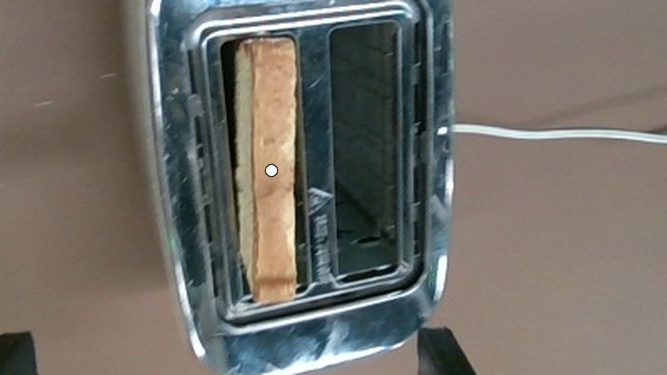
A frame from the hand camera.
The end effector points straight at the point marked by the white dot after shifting 12 mm right and 17 mm up.
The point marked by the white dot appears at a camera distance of 284 mm.
